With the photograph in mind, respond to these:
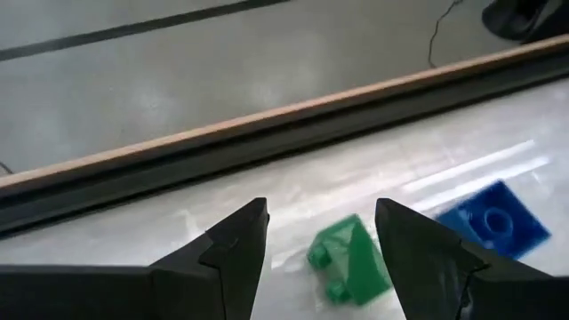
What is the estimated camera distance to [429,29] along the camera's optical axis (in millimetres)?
1232

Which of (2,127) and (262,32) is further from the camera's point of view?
(262,32)

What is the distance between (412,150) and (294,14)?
1.234 m

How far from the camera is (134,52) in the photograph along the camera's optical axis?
108.5 centimetres

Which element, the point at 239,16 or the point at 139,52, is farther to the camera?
the point at 239,16

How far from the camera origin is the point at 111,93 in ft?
3.249

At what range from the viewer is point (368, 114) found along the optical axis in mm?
169

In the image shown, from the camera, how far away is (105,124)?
93.1 centimetres

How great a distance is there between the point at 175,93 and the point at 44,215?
95.2 centimetres

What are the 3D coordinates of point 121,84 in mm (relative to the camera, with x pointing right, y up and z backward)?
(-588, 280, -1014)

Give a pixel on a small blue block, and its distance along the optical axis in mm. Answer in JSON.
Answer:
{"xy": [493, 221], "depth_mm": 138}

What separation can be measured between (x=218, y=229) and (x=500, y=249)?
13.1 cm

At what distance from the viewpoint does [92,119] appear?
3.064 ft

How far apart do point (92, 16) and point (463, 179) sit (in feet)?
4.755

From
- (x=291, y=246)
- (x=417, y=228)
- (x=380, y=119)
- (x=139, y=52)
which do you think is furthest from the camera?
(x=139, y=52)

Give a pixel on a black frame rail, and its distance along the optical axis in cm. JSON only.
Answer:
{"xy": [266, 146], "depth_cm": 15.7}

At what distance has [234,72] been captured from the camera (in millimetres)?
1084

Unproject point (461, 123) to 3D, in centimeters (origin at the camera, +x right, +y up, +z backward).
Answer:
(11.2, 2.6, -18.3)

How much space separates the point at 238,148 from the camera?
0.156 metres

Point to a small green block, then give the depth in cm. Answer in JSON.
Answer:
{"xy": [346, 261], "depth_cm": 11.6}
